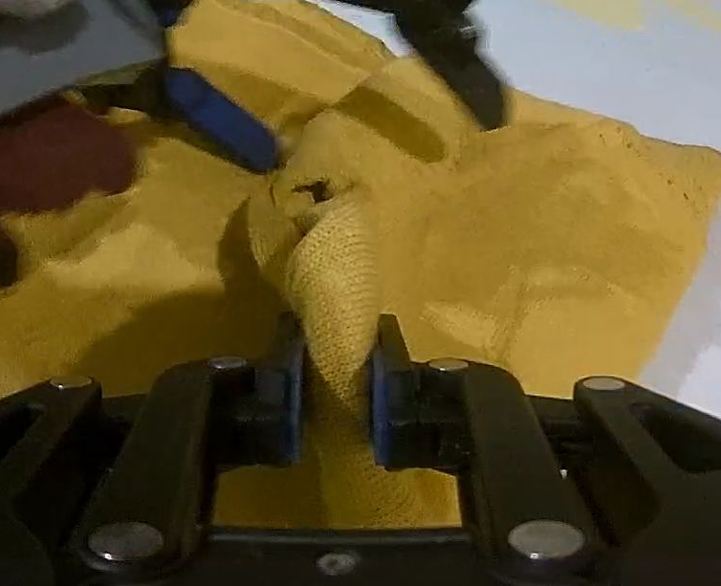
(1) Find the depth of the point at (193,347).
A: 14.5 in B: 24.6 in C: 41.9 in D: 8.5 in
Solution: D
(2) am i right that the point at (49,80) is further from camera than the point at (219,60)
A: No B: Yes
Solution: A
(3) Could you check which is nearer to the camera, the point at (266,21) or the point at (152,290)?
A: the point at (266,21) B: the point at (152,290)
Solution: B
